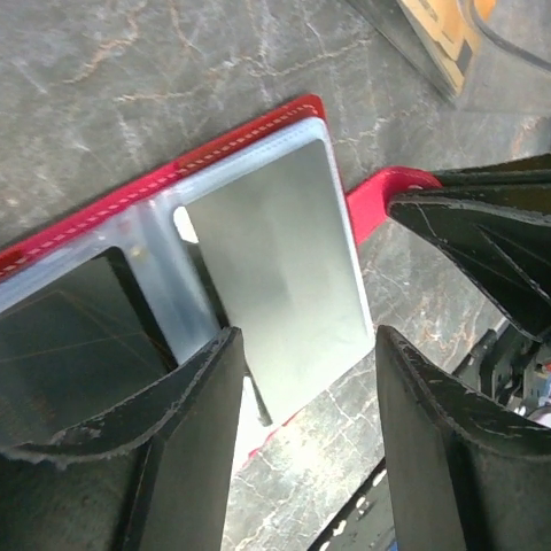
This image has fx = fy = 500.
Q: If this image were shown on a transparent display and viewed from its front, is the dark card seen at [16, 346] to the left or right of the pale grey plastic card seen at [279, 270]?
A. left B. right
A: A
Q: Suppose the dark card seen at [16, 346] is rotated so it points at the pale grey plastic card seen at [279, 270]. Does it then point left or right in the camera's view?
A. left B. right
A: B
